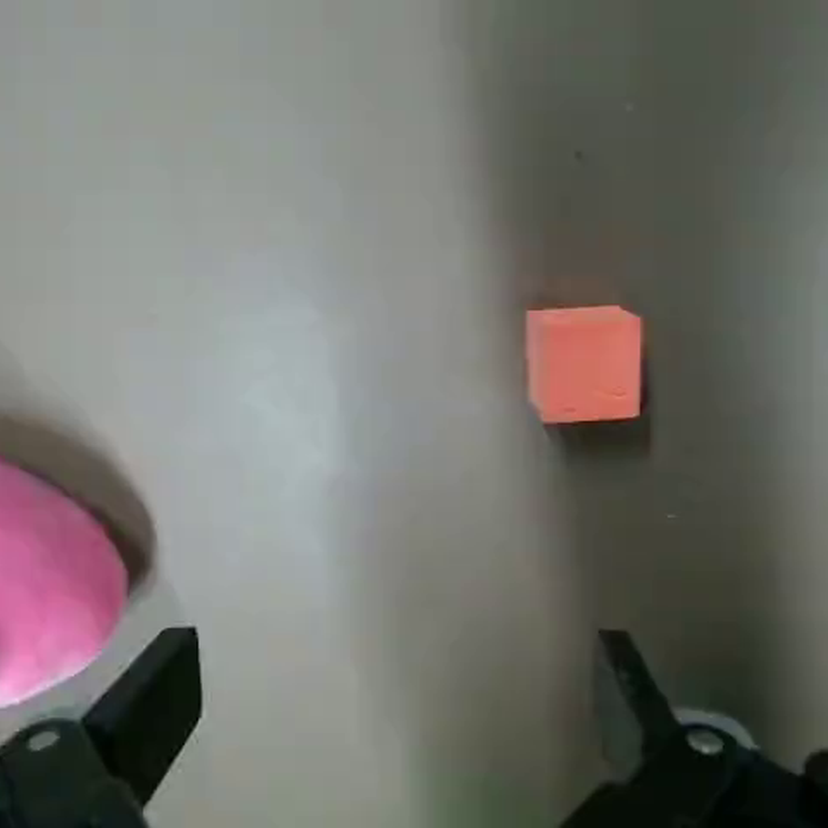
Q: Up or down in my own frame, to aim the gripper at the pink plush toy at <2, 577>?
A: down
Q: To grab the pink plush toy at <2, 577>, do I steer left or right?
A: left
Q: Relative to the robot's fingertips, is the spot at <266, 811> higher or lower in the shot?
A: lower
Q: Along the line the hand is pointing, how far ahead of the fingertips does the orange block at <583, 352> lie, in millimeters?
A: 257 mm
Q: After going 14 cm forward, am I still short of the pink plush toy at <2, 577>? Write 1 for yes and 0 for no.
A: 1
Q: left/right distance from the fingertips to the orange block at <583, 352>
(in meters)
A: right 0.093 m
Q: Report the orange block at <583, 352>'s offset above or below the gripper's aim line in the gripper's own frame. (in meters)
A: up 0.061 m
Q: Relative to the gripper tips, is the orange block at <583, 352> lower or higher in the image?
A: higher
